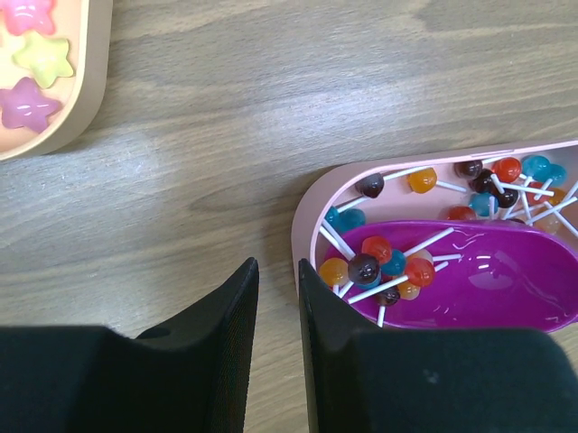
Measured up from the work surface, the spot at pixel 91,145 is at 0.0 cm.
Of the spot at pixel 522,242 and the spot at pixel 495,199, the spot at pixel 522,242 is higher.
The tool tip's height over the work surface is 4.2 cm.
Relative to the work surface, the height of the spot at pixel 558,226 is 1.6 cm.
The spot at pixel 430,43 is 0.0 cm above the work surface.
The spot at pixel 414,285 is 3.9 cm above the work surface.
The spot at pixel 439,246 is 2.8 cm above the work surface.
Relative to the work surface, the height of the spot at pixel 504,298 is 4.7 cm.
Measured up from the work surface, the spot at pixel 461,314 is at 3.8 cm.
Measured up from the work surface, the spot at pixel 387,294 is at 3.6 cm.
